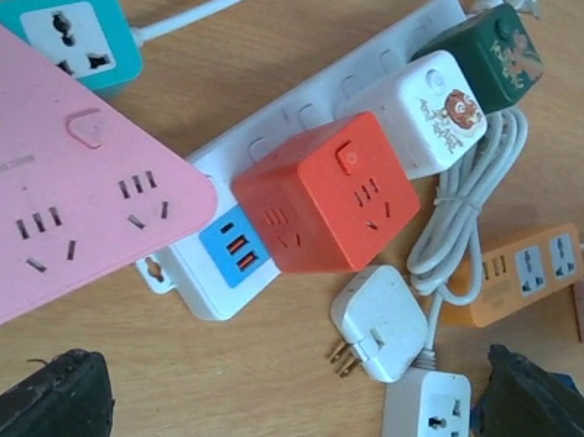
Query: To push the green cube seen at [501, 53] away from the long white strip seen at [309, 104], should I put my hand on the right or left side of the green cube seen at [501, 53], as seen from the camera?
a) left
b) right
Result: a
Query: If the pink triangular socket seen at [3, 198] were pushed sideways toward the image's middle, would it go left or right?
a) left
b) right
Result: b
Query: If a zoomed-in crop is centered on the green cube seen at [501, 53] and I want it on the loose white plug seen at [379, 323] instead, which way do I slide the crop, left or right?
a) left
b) right
Result: a
Query: Panning a tight window horizontally from the orange strip seen at [529, 268] toward the long white strip seen at [309, 104]: is that a pan to the right or left?
a) right
b) left
Result: b
Query: If this photo were cropped to just its right half, would most of the pink triangular socket seen at [3, 198] survive the crop?
a) yes
b) no
Result: b
Query: Scanning the photo bottom row first and moving up, which gets encountered earlier, the white cube seen at [432, 111] or the orange strip seen at [529, 268]?
a) the white cube
b) the orange strip
Result: b
